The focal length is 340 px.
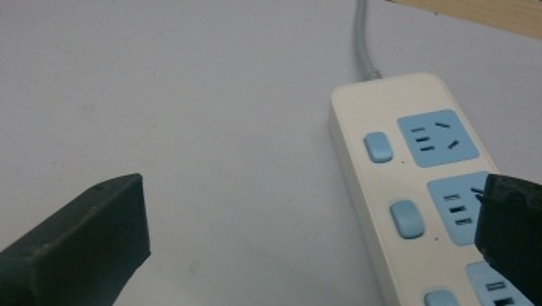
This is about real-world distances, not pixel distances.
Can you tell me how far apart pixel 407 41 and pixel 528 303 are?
20.9 centimetres

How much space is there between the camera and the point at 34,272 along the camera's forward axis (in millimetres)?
56

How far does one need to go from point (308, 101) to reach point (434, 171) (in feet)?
0.345

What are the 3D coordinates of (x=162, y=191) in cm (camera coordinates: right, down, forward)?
(-6.8, 2.4, 21.2)

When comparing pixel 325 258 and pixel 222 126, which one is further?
pixel 222 126

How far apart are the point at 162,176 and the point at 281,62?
128 mm

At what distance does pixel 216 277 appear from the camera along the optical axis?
7.01 inches

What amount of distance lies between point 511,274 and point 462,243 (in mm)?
74

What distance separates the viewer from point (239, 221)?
0.195 meters

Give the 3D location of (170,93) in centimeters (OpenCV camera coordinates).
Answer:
(-7.7, -4.5, 26.3)

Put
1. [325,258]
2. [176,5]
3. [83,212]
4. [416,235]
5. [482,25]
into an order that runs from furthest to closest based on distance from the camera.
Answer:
[176,5], [482,25], [325,258], [416,235], [83,212]

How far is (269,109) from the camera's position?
24.4 centimetres

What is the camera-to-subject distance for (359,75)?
25.6cm

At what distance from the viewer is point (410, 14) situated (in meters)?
0.293

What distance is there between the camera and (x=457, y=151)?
174 mm

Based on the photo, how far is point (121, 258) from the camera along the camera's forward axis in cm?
7.8

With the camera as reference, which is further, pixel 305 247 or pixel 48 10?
pixel 48 10

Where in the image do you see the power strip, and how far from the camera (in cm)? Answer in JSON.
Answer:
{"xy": [426, 212], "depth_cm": 15.7}
